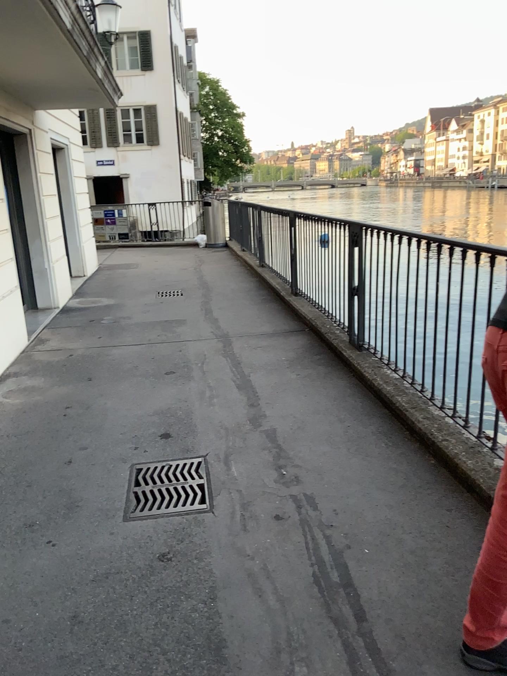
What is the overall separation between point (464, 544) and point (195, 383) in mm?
2411

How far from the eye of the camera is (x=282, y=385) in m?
4.16

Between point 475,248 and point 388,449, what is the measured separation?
3.88 ft

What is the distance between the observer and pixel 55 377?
14.8 ft

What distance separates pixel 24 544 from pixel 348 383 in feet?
8.33

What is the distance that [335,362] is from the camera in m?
4.74

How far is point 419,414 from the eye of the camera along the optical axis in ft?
10.5

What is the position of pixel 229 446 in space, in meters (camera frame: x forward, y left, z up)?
(3.26, 0.14, -0.64)

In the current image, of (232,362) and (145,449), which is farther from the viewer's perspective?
(232,362)

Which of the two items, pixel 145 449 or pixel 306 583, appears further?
pixel 145 449

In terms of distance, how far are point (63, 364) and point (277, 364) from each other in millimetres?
1839

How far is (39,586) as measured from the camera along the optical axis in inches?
85.3

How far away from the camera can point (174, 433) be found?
3457 mm

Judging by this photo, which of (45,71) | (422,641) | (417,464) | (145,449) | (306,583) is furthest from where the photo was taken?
(45,71)

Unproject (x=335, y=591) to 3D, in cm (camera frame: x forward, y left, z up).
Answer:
(206, -30, -94)

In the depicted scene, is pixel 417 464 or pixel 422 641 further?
pixel 417 464

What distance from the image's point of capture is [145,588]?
2.13 meters

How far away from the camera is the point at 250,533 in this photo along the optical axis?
8.00ft

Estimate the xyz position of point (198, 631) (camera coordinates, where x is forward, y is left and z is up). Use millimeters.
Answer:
(1906, 192, -1002)

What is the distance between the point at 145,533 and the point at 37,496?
2.24 feet

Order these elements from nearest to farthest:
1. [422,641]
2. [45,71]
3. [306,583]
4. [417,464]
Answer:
[422,641]
[306,583]
[417,464]
[45,71]

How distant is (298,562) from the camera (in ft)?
7.33

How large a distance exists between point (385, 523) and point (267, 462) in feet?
2.61
